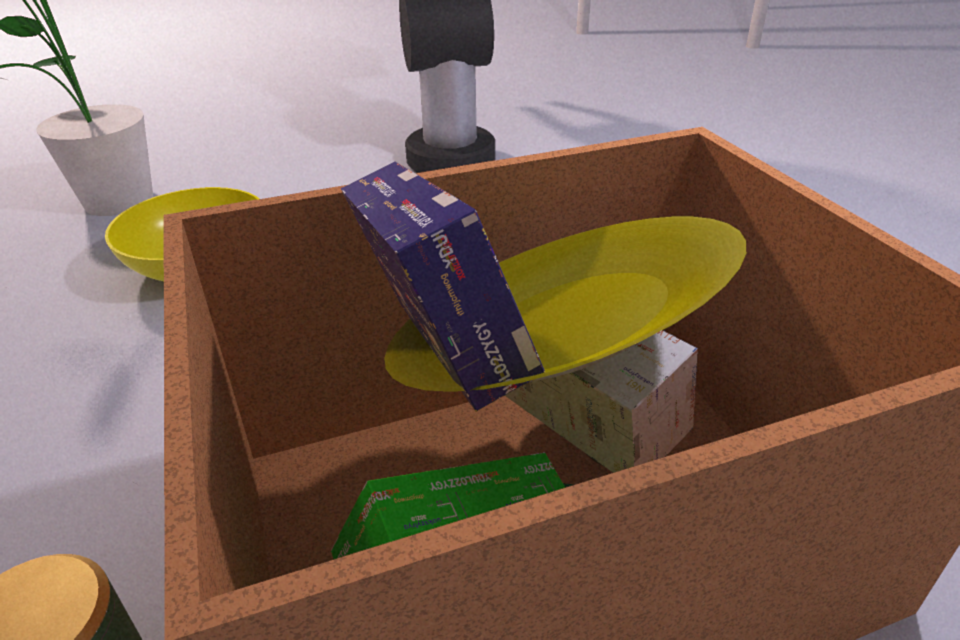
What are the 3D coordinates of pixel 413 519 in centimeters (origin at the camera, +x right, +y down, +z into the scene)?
(-3.4, 10.1, 35.3)

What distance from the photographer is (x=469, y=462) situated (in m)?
0.557

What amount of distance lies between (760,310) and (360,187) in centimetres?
30.4

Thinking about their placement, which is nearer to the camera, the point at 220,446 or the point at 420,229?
the point at 420,229

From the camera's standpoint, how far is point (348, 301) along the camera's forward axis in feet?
1.679

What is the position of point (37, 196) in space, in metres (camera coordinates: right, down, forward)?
(-0.614, -0.171, 0.967)

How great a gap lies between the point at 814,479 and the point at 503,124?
37.60 inches

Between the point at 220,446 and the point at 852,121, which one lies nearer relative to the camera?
the point at 220,446

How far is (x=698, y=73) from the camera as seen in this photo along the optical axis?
1371 mm

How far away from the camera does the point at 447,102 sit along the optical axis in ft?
3.134

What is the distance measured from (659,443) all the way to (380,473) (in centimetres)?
22.5

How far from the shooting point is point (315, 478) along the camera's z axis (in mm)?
546

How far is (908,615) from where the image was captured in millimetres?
448

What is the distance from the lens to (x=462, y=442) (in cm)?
57.5

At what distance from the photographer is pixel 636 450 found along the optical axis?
1.370 feet

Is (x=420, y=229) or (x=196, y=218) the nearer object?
(x=420, y=229)

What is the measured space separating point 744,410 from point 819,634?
0.188 m

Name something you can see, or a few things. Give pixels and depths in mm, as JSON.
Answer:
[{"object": "plate", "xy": [596, 294], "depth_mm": 424}]
